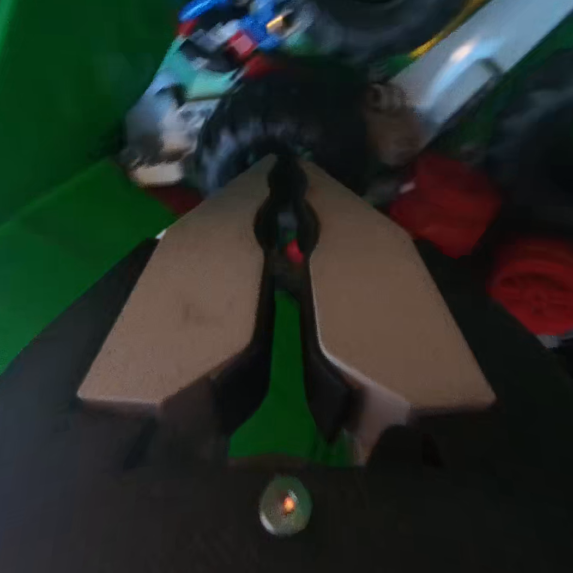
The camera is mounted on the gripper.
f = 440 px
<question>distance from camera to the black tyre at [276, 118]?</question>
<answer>116 mm</answer>
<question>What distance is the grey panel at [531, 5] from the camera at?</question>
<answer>100 mm</answer>
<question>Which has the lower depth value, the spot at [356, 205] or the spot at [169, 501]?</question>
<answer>The spot at [169, 501]</answer>
